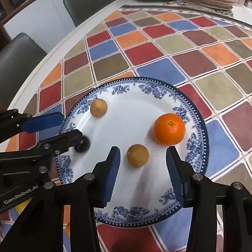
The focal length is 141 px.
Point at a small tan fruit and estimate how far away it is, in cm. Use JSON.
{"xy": [98, 107], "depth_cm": 20.0}
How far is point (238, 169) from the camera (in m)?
0.15
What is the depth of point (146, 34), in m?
0.32
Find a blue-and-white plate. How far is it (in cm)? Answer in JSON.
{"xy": [198, 124], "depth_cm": 17.6}
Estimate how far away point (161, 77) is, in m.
0.24
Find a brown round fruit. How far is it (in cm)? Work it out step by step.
Location: (137, 155)
Opposite edges: (126, 156), (148, 156)
Apparent span = 148 − 126 = 22 px
Actual span ≈ 2.6 cm
Distance = focal length × actual span ÷ apparent span = 141 × 2.6 ÷ 22 = 16.7 cm
